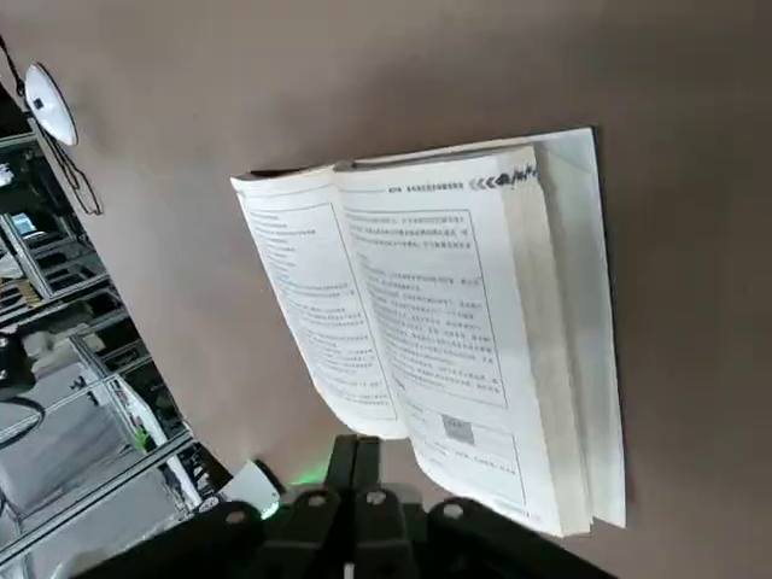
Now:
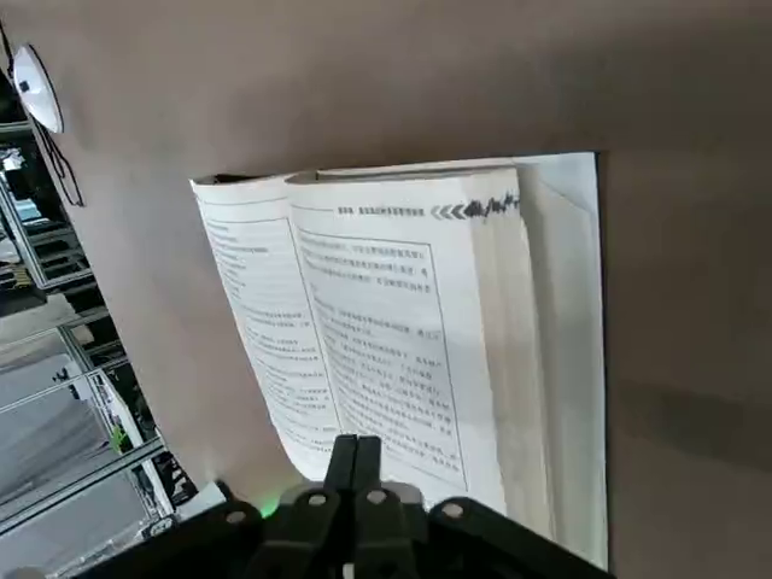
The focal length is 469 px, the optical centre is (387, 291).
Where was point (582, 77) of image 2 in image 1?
[578, 72]
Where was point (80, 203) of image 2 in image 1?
[97, 211]
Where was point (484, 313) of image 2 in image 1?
[515, 258]
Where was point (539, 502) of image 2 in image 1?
[567, 408]
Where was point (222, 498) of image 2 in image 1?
[261, 475]
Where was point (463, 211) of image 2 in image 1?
[495, 181]
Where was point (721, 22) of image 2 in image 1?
[676, 30]
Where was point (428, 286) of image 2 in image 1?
[469, 243]
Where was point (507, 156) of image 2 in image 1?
[523, 135]
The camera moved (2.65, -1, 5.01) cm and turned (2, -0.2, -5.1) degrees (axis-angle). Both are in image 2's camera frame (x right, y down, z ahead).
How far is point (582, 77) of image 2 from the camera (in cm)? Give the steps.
Same point in image 1: (578, 72)
Lens distortion: small
Without the rotation = (578, 72) rotated by (-2, 0.2, 5.1) degrees = (595, 109)
Shift in y = 109 − 77 = 32 px
Pixels from centre = 109 − 291 = -182 px
Depth = (focal length × move down − pixels from centre × move ahead) / shift = (469 × (-1) − (-182) × 5.01) / 32 = (-469 − (-911.82)) / 32 = 442.82 / 32 = 13.8 cm
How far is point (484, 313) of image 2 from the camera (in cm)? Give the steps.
Same point in image 1: (515, 258)
Lens distortion: small
Without the rotation = (515, 258) rotated by (-2, 0.2, 5.1) degrees = (518, 286)
Shift in x = 518 − 484 = 34 px
Pixels from centre = 518 − 387 = 131 px
Depth = (focal length × move right − pixels from centre × move ahead) / shift = (469 × 2.65 − 131 × 5.01) / 34 = (1242.85 − 656.31) / 34 = 586.54 / 34 = 17.3 cm
